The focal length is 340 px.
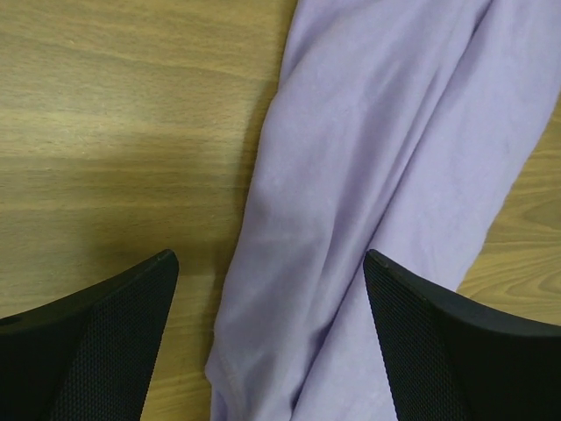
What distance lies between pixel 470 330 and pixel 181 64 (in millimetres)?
158

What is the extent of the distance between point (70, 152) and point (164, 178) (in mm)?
41

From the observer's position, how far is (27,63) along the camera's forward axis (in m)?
0.14

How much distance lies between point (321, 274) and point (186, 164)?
98 millimetres

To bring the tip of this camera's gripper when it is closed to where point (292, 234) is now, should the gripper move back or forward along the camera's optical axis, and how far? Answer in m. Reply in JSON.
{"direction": "forward", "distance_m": 0.027}

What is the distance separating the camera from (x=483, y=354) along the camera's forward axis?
61 millimetres

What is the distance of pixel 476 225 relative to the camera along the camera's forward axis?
0.820 feet

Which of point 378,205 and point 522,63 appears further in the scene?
point 522,63

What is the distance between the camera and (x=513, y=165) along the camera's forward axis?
0.839 ft

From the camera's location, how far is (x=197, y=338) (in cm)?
18.7

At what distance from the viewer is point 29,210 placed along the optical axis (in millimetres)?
147

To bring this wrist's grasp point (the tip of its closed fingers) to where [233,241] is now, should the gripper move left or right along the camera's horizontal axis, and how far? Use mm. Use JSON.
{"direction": "left", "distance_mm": 20}

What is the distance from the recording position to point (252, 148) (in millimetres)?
182

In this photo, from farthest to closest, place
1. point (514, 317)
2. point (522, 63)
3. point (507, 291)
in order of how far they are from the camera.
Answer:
point (507, 291) → point (522, 63) → point (514, 317)

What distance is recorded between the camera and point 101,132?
0.15m

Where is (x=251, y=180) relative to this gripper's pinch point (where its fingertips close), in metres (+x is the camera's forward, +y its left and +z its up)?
(0.025, 0.010, 0.036)

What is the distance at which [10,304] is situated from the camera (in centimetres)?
15.0

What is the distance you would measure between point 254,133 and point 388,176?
84 millimetres

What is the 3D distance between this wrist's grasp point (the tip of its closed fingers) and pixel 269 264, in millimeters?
28

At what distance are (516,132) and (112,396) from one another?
0.960 feet

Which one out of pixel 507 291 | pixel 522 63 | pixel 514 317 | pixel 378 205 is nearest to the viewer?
pixel 514 317

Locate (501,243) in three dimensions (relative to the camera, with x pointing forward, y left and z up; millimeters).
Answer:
(277, -179, -23)

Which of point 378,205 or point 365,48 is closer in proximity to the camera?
point 365,48

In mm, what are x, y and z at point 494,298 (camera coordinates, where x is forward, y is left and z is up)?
(285, -178, -70)

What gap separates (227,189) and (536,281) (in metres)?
0.30

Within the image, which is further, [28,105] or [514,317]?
[28,105]

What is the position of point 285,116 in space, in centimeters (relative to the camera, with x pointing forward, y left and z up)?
(16.9, -0.1, 4.9)
